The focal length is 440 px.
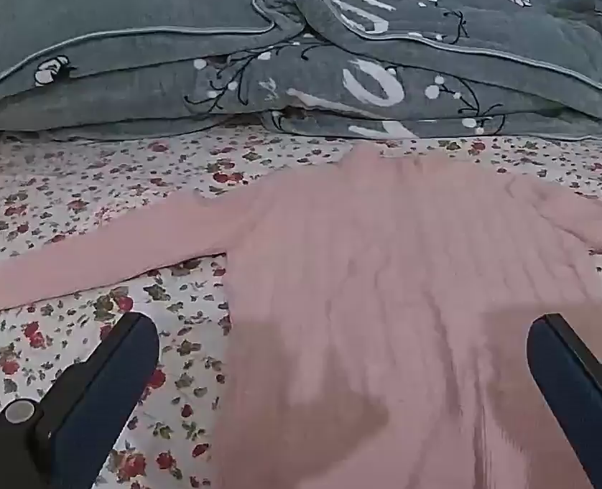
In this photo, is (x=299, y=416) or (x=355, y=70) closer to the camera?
(x=299, y=416)

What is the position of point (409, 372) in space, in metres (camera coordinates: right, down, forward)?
(0.082, 0.100, 0.326)

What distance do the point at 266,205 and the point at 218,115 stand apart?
0.842 ft

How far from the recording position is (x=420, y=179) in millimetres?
546

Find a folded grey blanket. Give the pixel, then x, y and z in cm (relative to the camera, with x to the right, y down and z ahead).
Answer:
[279,51], at (-3.7, -29.2, 62.8)

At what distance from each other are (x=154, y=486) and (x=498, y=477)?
24.6 cm

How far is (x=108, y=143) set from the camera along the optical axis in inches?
27.23

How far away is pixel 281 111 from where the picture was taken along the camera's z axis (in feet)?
2.22

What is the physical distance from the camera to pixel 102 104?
632 mm

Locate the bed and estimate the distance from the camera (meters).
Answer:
(26, 209), 0.536 meters

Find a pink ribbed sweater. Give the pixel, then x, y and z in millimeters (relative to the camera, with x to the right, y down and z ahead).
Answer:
(386, 301), at (76, 52, 388)

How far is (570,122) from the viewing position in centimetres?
63.1

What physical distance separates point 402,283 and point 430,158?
0.25 m

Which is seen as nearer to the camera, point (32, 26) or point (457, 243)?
point (457, 243)

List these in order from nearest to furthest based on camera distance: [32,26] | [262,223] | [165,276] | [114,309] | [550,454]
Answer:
[550,454] < [114,309] < [165,276] < [262,223] < [32,26]

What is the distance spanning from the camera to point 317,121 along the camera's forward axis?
26.24 inches

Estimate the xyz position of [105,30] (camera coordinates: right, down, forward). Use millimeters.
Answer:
(-306, -313, 570)

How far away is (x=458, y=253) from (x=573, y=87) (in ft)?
1.37

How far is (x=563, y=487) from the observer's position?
0.804 ft

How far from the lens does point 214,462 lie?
288 mm
